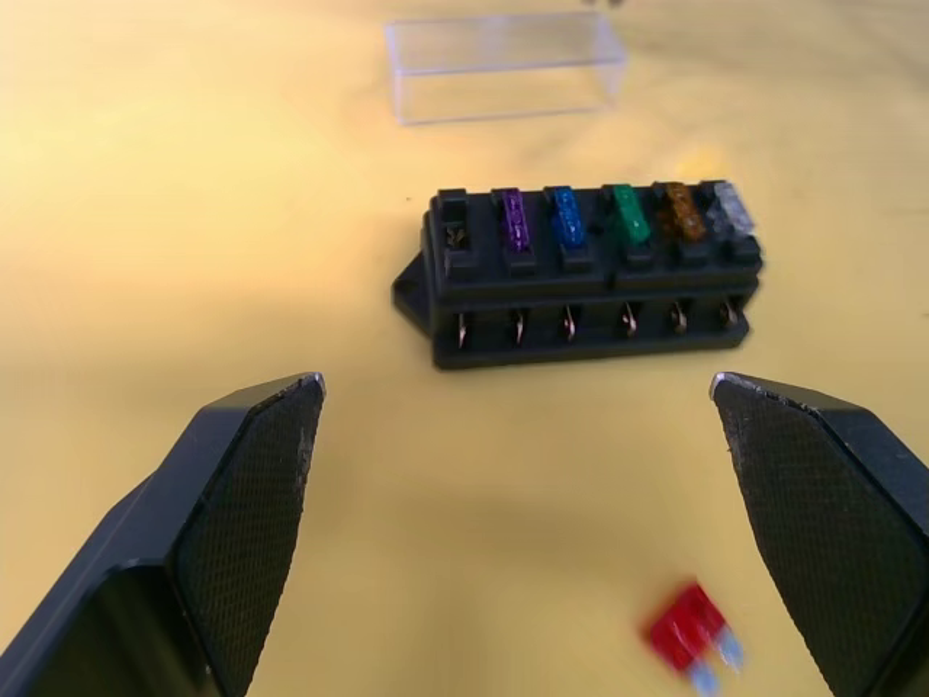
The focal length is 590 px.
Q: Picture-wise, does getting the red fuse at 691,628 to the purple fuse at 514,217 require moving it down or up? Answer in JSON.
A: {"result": "up"}
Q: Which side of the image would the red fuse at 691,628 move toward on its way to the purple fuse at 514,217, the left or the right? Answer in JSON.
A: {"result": "left"}
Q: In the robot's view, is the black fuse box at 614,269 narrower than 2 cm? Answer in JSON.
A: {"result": false}
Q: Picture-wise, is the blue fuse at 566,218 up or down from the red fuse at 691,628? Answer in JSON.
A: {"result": "up"}
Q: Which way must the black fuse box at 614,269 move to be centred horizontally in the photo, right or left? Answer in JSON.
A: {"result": "left"}
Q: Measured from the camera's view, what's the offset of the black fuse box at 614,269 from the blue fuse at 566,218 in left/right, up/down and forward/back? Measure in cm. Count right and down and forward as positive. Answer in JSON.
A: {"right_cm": 1.3, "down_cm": 1.4, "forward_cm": -0.1}
